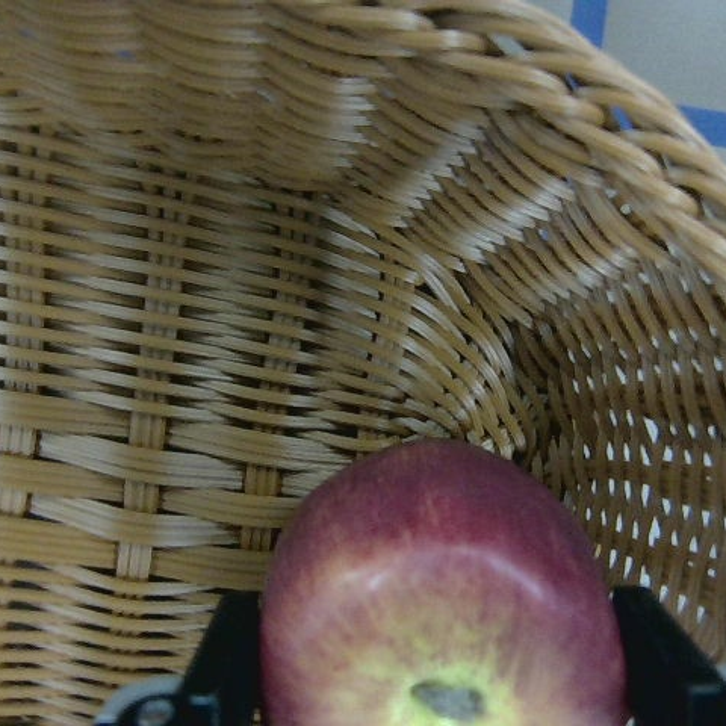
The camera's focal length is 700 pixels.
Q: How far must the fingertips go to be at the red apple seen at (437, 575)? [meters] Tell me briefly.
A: It's 0.039 meters.
